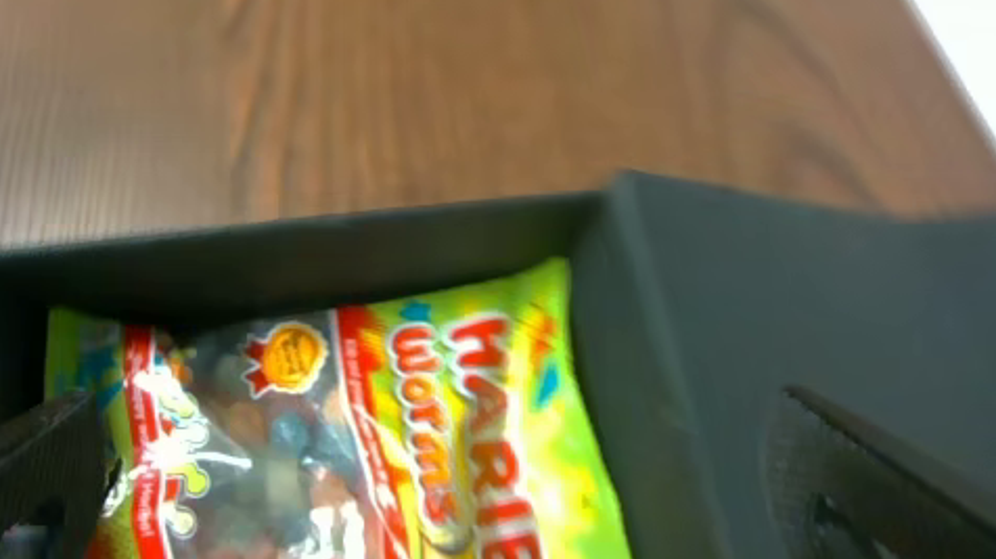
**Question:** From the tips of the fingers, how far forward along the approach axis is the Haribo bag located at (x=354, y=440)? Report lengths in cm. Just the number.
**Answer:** 9.1

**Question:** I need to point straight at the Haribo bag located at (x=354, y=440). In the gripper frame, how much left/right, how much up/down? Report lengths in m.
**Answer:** 0.023 to the left, 0.088 down

